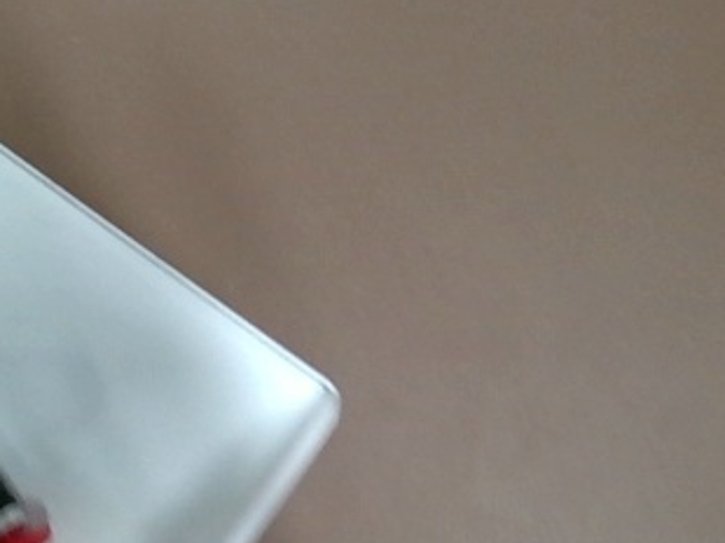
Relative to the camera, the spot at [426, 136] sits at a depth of 49 centimeters.
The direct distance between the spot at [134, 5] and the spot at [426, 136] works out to 18 centimeters.
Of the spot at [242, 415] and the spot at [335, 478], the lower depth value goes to the spot at [242, 415].
